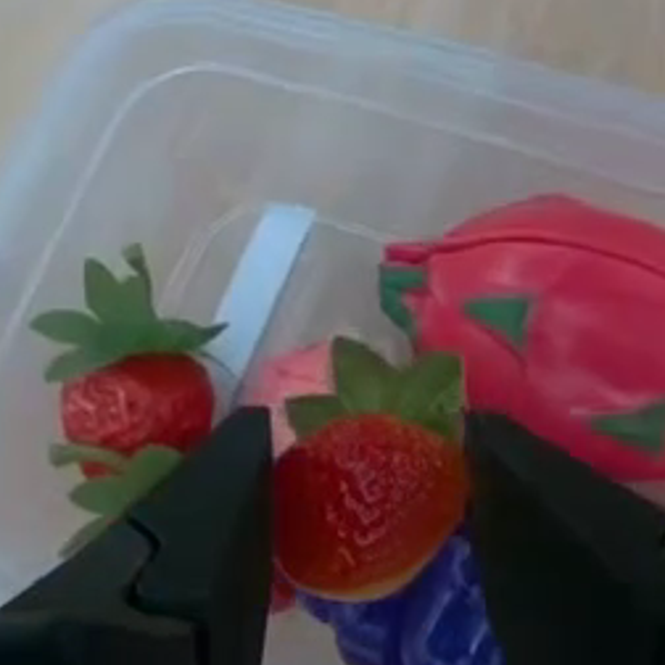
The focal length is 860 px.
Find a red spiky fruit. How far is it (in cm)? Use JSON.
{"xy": [613, 339], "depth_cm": 13.5}
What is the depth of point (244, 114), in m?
0.21
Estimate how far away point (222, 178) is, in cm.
20.8
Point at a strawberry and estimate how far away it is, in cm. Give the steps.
Position in the image: (133, 389)
Edges: (52, 381), (223, 327)
Apparent span = sqrt((223 - 52)**2 + (381 - 327)**2) = 179 px
Real span ~ 3.6 cm
Distance from the camera = focal length * real span / apparent span = 860 * 3.6 / 179 = 17.3 cm
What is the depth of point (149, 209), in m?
0.21
